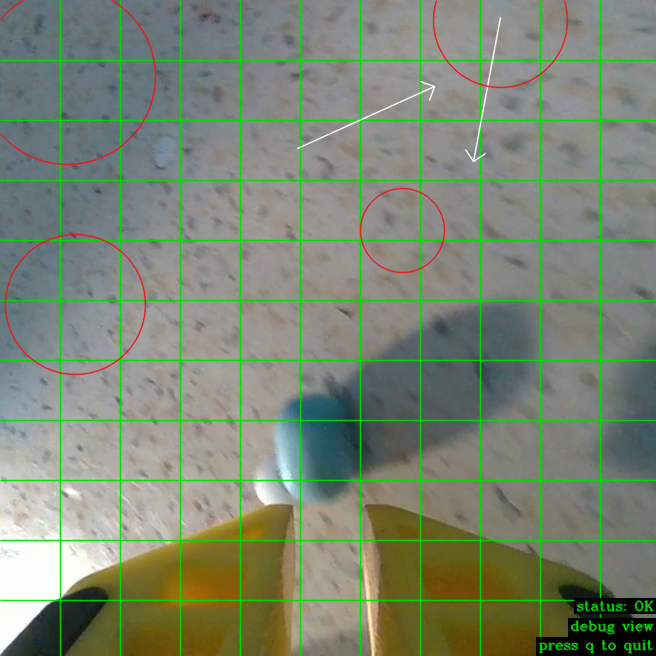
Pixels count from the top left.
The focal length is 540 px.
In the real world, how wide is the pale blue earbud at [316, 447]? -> around 0.016 metres
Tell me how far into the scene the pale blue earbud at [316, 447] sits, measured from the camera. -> around 0.103 metres
